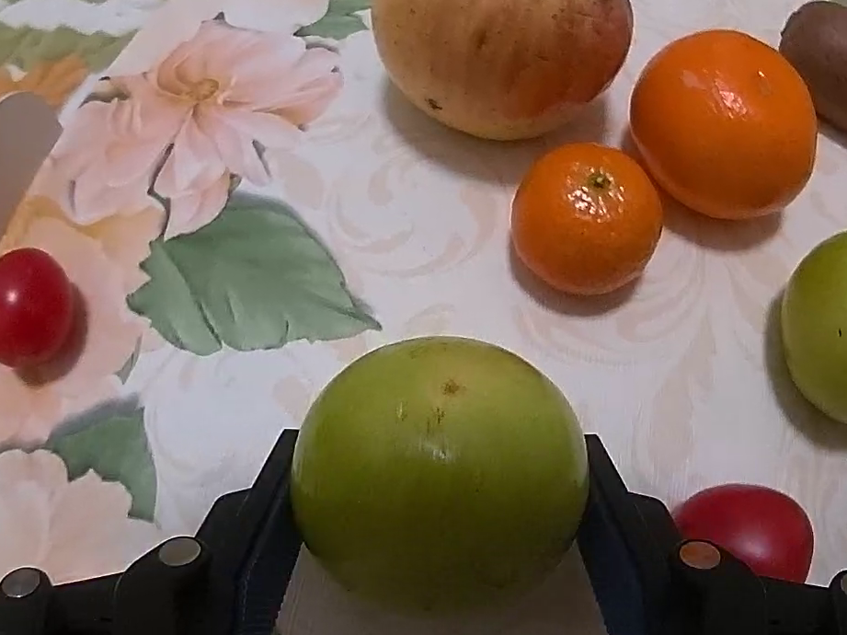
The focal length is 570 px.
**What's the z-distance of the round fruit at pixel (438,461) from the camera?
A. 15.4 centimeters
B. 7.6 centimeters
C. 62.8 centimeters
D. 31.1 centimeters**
B.

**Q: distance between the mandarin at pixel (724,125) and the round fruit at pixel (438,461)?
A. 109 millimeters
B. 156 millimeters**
A.

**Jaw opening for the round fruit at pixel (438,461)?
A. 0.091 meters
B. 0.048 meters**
B.

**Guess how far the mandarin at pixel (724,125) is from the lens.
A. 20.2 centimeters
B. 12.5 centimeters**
B.

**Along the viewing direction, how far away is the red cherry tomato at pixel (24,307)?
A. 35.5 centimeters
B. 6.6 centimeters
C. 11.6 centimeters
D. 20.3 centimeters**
C.

